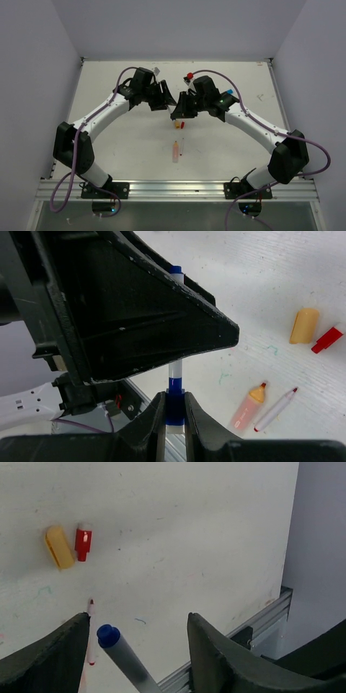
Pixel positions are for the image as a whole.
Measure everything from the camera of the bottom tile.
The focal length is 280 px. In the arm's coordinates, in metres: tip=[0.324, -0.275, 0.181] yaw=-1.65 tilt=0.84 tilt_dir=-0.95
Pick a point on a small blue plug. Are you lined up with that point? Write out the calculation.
Small blue plug: at (108, 636)
Spot straight below the gripper: (30, 547)
Error right in the image ≈ -0.030 m, ignoring height (the point only appears right of the landing spot because of the viewpoint)
Error up in the image ≈ 0.007 m, ignoring height (the point only appears below the landing spot because of the viewpoint)
Image right, in the arm's axes = (cos(yaw), sin(yaw)) = (cos(-1.65), sin(-1.65)) = (-0.079, -0.997)
Image up, in the arm's axes = (-sin(yaw), cos(yaw)) = (0.997, -0.079)
Move = error right · image right + error up · image up = -0.030 · (-0.079, -0.997) + 0.007 · (0.997, -0.079) = (0.009, 0.029) m
New position = tip + move = (0.324, -0.275) + (0.009, 0.029) = (0.333, -0.246) m
Length of the move = √(0.009² + 0.029²) = 0.030 m
Lined up (within 0.02 m)? 0.030 ≥ 0.02, so no
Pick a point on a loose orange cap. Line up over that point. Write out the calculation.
Loose orange cap: at (59, 546)
Spot straight below the gripper: (30, 547)
Error right in the image ≈ 0.022 m
Error up in the image ≈ 0.002 m
Image right, in the arm's axes = (cos(yaw), sin(yaw)) = (cos(-1.65), sin(-1.65)) = (-0.079, -0.997)
Image up, in the arm's axes = (-sin(yaw), cos(yaw)) = (0.997, -0.079)
Move = error right · image right + error up · image up = 0.022 · (-0.079, -0.997) + 0.002 · (0.997, -0.079) = (0.000, -0.022) m
New position = tip + move = (0.324, -0.275) + (0.000, -0.022) = (0.324, -0.297) m
Length of the move = √(0.000² + (-0.022)²) = 0.022 m
Lined up already (within 0.02 m)? 0.022 ≥ 0.02, so no
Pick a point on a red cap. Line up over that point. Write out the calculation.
Red cap: at (83, 542)
Spot straight below the gripper: (30, 547)
Error right in the image ≈ 0.051 m
Error up in the image ≈ -0.002 m
Image right, in the arm's axes = (cos(yaw), sin(yaw)) = (cos(-1.65), sin(-1.65)) = (-0.079, -0.997)
Image up, in the arm's axes = (-sin(yaw), cos(yaw)) = (0.997, -0.079)
Move = error right · image right + error up · image up = 0.051 · (-0.079, -0.997) + (-0.002) · (0.997, -0.079) = (-0.006, -0.051) m
New position = tip + move = (0.324, -0.275) + (-0.006, -0.051) = (0.318, -0.326) m
Length of the move = √((-0.006)² + (-0.051)²) = 0.051 m
Lined up already (within 0.02 m)? 0.051 ≥ 0.02, so no
